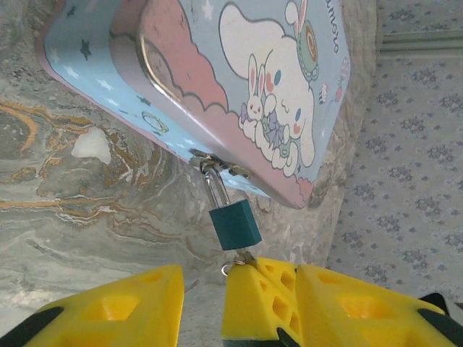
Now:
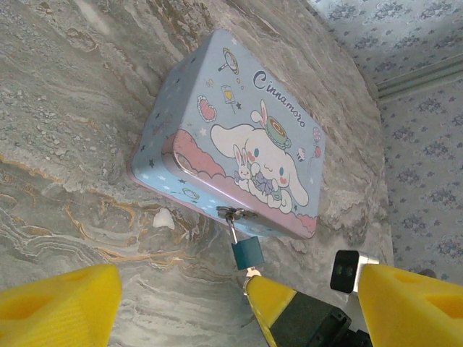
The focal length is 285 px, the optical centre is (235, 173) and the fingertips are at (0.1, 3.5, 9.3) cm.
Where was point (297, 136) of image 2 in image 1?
[327, 65]
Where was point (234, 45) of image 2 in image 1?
out of view
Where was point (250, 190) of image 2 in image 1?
[256, 139]
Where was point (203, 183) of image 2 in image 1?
[187, 118]
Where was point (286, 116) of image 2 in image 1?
[325, 29]
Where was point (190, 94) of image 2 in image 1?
out of view
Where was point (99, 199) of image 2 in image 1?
out of view
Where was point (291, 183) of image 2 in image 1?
[303, 133]
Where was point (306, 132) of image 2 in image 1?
[336, 62]
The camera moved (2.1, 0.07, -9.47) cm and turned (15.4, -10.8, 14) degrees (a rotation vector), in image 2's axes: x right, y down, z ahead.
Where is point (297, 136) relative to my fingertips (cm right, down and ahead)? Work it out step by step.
In image 1: (327, 65)
Lens distortion: small
With the camera's turn undone = (327, 65) rotated by (-15.4, 10.8, -14) degrees = (360, 116)
Disparity in x = 360 − 297 = 63 px
Pixels from centre = 360 − 235 = 125 px
Depth = (focal length × move right − pixels from centre × move ahead) ÷ disparity = (285 × 2.1 − 125 × (-9.47)) ÷ 63 = (598.5 − (-1183.75)) ÷ 63 = 1782.25 ÷ 63 = 28.3 cm
Right of the camera = (x − centre x) × depth ÷ focal length = (297 − 235) × 28.3 ÷ 285 = 6.2 cm
Down from the camera = (y − centre y) × depth ÷ focal length = (136 − 173) × 28.3 ÷ 285 = -3.7 cm
Offset = (right, down, depth) − fingertips = (6.2, -3.7, 28.3) − (0.1, 3.5, 9.3) = (6.1, -7.2, 19.0) cm
Would the fingertips close on that exact spot? no
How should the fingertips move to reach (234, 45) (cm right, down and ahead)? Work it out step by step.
In image 1: out of view, so can't triangulate
Depth by eye ≈ 23.5 cm
Right of the camera = (x − centre x) × depth ÷ focal length = (234 − 235) × 23.5 ÷ 285 = -0.1 cm
Down from the camera = (y − centre y) × depth ÷ focal length = (45 − 173) × 23.5 ÷ 285 = -10.6 cm
Offset = (right, down, depth) − fingertips = (-0.1, -10.6, 23.5) − (0.1, 3.5, 9.3) = (-0.2, -14.1, 14.2) cm
Would the fingertips close on that exact spot? no
